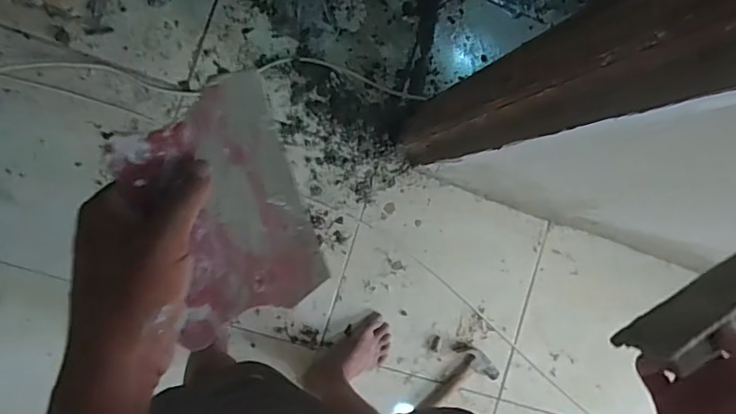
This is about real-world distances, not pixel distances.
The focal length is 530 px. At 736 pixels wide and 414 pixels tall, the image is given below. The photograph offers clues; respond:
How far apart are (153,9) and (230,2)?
0.170m

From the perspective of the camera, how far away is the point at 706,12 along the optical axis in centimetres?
45.1

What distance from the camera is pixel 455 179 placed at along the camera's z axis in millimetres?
1316

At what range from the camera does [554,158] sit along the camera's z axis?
1329mm

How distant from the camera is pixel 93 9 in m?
1.114

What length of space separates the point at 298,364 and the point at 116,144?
1026 mm

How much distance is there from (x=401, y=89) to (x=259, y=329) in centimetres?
65.8

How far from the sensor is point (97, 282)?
283 mm

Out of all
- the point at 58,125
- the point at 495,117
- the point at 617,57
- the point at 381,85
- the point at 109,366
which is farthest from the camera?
the point at 381,85

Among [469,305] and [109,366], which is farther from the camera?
[469,305]

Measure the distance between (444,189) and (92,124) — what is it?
82.1 cm

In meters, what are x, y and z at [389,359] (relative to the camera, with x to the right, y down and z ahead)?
(0.051, 0.368, 1.290)

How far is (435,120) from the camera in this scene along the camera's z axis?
1.046 metres

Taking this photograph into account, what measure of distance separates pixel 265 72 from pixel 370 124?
27.5 centimetres

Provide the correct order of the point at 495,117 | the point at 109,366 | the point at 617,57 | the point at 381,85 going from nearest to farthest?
the point at 109,366
the point at 617,57
the point at 495,117
the point at 381,85

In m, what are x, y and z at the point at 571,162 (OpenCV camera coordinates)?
(0.504, -0.111, 1.339)

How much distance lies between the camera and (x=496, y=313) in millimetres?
1354

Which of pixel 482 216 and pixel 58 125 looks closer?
pixel 58 125

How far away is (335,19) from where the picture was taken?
1.234 metres

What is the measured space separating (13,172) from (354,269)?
2.535 ft

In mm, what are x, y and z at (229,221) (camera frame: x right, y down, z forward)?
(-94, 10, 355)

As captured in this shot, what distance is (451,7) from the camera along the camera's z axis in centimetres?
130.8
